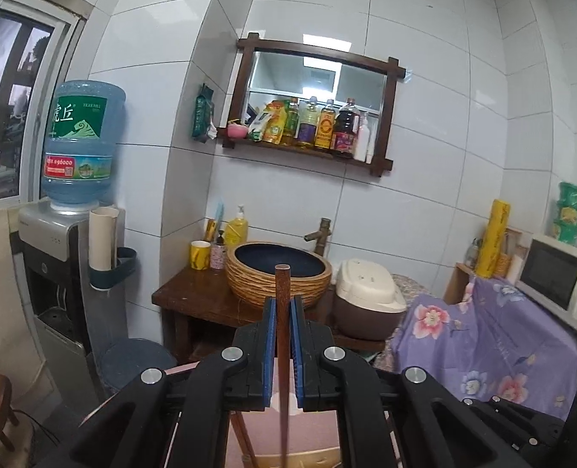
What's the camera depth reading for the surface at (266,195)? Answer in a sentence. Along the camera's viewing axis, the surface at (266,195) is 116.3 cm out.
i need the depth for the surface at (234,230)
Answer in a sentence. The surface at (234,230) lies at roughly 112.4 cm from the camera.
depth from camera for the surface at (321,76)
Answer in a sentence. As far as I can tell, the surface at (321,76) is 104.1 cm from the camera.
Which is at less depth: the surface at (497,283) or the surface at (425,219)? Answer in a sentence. The nearer to the camera, of the surface at (497,283) and the surface at (425,219), is the surface at (497,283).
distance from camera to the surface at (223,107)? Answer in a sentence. Along the camera's viewing axis, the surface at (223,107) is 108.1 cm out.
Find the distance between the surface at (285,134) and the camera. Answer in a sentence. From where the picture was taken, the surface at (285,134) is about 103.1 cm away.
